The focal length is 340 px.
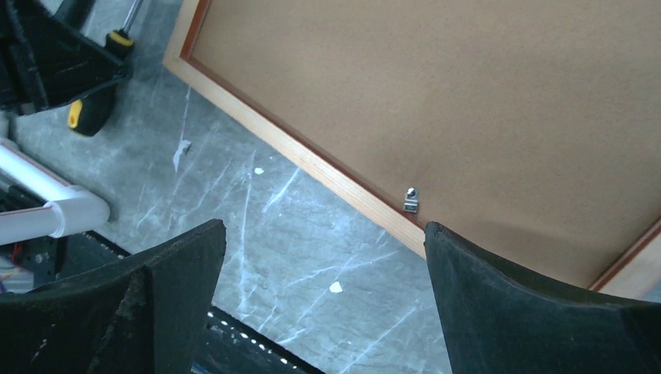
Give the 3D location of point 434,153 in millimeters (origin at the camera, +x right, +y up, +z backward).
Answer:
(58, 19, -201)

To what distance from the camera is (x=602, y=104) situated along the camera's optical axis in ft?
0.54

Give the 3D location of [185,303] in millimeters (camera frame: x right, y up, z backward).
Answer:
(-49, -38, -110)

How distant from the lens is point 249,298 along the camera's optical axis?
0.28 meters

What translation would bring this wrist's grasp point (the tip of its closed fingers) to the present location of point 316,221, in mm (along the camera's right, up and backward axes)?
(-9, -8, -101)

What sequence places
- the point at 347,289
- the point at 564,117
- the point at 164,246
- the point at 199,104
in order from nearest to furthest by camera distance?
the point at 164,246, the point at 564,117, the point at 347,289, the point at 199,104

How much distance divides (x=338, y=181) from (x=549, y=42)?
0.14 metres

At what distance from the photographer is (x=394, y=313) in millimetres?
235

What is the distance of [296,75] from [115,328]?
0.19m

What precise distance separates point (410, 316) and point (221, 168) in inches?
7.28

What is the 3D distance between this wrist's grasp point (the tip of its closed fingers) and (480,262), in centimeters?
7.1

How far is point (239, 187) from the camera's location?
0.27 metres

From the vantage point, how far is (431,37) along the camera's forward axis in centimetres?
19.3

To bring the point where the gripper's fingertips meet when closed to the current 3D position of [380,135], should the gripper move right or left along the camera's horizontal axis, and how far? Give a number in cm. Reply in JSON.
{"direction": "right", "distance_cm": 3.3}

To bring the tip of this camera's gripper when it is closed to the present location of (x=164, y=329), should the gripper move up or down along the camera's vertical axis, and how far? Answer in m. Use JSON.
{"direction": "down", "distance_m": 0.023}

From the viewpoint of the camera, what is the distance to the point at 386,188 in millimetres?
215

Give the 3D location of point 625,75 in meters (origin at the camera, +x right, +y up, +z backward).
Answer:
(0.139, 0.053, -0.161)

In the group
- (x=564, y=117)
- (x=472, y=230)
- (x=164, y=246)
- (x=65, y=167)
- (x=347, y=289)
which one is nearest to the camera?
(x=164, y=246)

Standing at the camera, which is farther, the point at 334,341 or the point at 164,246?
the point at 334,341

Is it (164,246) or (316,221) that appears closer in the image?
(164,246)

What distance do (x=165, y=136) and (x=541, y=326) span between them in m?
0.31

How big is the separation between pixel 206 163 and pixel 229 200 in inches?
1.50

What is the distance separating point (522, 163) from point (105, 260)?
399 millimetres

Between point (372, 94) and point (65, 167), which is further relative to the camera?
point (65, 167)

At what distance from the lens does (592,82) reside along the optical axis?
0.17 m

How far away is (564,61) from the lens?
170 millimetres

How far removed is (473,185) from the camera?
7.65 inches
